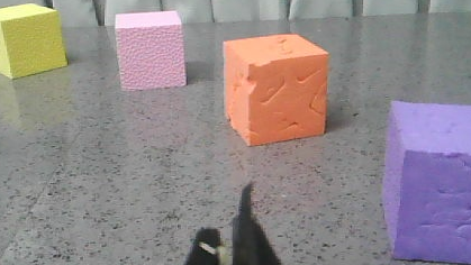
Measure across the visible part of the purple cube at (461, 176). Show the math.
Actual size ≈ 7.9 cm
Endpoints: (457, 261), (466, 105)
Size in pixels = √((466 − 457)² + (261 − 105)²) = 156 px
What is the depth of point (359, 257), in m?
0.272
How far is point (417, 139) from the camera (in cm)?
25.5
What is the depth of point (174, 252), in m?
0.283
